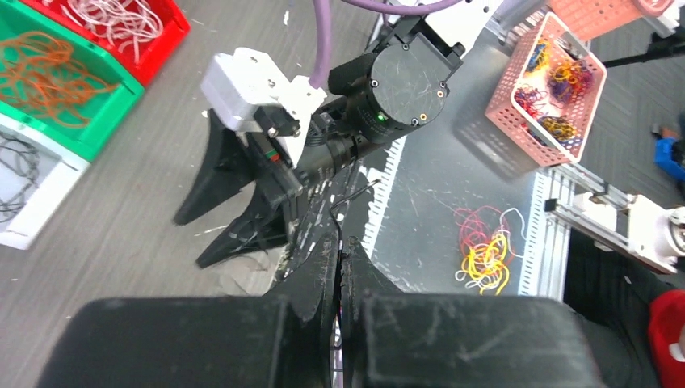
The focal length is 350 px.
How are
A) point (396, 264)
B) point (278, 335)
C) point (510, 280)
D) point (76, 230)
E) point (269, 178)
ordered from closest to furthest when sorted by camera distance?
point (278, 335), point (269, 178), point (76, 230), point (396, 264), point (510, 280)

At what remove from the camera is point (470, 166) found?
2.333ft

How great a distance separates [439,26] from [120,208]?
0.443 meters

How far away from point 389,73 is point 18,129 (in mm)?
402

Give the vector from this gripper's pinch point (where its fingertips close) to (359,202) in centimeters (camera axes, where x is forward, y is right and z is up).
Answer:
(44.9, 3.3, 0.7)

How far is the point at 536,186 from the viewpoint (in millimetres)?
775

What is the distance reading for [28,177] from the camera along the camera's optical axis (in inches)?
16.59

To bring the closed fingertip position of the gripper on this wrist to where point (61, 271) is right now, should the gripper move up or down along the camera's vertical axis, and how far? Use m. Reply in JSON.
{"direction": "down", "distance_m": 0.074}

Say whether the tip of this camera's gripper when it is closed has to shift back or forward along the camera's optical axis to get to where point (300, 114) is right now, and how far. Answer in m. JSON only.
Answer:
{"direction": "forward", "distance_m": 0.054}

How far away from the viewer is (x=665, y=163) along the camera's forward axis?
2552 millimetres

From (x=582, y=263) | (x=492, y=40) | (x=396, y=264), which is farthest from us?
(x=582, y=263)

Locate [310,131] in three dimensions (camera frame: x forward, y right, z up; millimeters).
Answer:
(273, -25, 51)

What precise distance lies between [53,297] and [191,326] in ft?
1.707

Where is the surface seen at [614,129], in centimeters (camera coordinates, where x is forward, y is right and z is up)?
(242.8, 191.4, 46.8)

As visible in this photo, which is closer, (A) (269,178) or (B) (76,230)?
(A) (269,178)

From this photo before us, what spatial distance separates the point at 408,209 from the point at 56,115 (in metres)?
0.536

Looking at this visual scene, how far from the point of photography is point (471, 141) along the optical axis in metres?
0.725

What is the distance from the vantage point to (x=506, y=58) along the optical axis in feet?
2.687

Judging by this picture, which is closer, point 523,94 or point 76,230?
point 76,230

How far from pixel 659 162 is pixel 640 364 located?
249.1 cm

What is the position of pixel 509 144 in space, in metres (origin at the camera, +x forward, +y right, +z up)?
(0.767, 0.369, 0.115)

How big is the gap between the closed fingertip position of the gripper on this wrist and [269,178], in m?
0.104

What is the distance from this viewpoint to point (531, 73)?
812 millimetres

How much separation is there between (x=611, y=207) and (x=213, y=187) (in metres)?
0.956

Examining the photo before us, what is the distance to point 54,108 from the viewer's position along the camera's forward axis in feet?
1.447

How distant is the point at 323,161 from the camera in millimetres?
276

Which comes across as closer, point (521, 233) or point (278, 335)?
point (278, 335)
